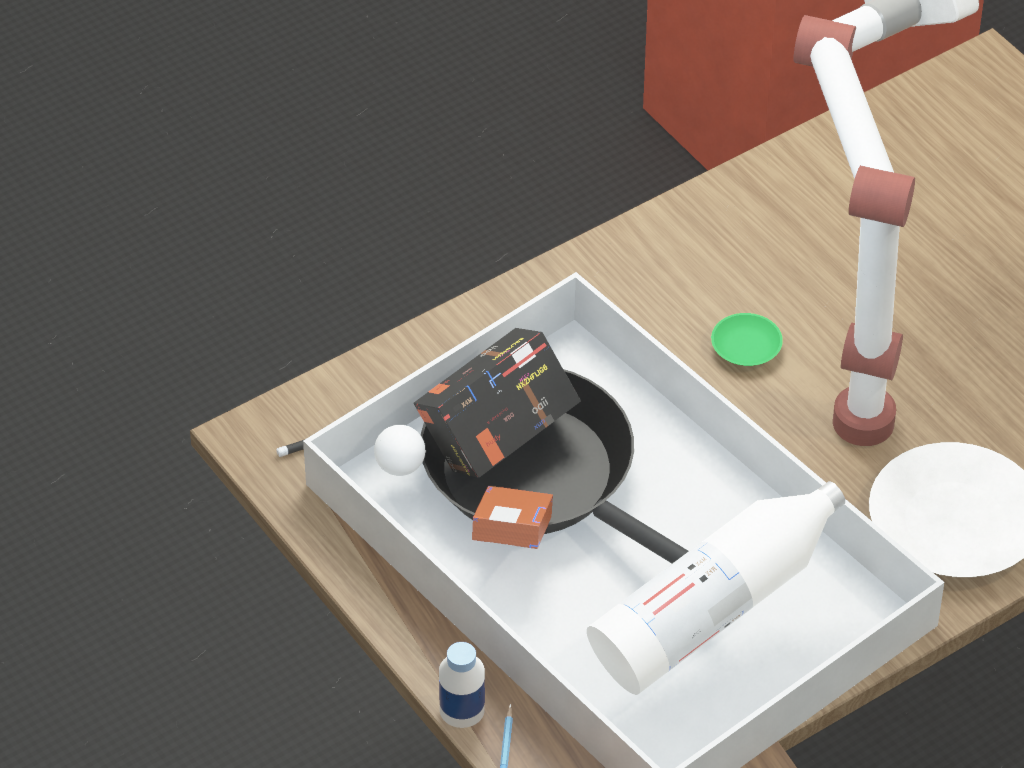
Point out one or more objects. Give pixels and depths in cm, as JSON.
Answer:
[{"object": "box", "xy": [512, 517], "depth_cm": 379.5}, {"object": "plate", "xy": [953, 508], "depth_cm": 392.2}]

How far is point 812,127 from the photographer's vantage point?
4.334 m

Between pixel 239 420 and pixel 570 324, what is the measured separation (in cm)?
40.7

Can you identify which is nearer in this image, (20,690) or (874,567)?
(874,567)

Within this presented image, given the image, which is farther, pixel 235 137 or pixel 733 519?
pixel 235 137

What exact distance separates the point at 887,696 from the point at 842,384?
641mm

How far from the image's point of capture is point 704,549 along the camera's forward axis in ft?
12.138

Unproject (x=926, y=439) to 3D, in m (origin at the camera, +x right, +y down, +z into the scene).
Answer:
(0.471, 0.063, 3.995)

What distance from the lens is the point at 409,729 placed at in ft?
14.767

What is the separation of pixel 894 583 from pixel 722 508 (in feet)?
0.713

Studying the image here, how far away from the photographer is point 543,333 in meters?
4.085

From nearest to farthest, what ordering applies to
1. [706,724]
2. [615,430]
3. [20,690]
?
[706,724] → [615,430] → [20,690]

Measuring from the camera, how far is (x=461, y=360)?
400.1 centimetres

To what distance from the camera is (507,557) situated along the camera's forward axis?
3.874m

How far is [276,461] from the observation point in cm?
397.0

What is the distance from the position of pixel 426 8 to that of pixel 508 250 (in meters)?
0.533

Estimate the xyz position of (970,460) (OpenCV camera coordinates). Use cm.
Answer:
(51.5, 8.6, 395.3)

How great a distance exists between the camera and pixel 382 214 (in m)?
5.118
